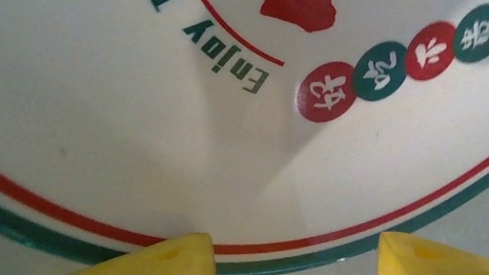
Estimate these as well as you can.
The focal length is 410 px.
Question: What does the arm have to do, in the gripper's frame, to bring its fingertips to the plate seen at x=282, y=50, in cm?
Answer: left 0.3 cm, up 4.0 cm, forward 2.4 cm

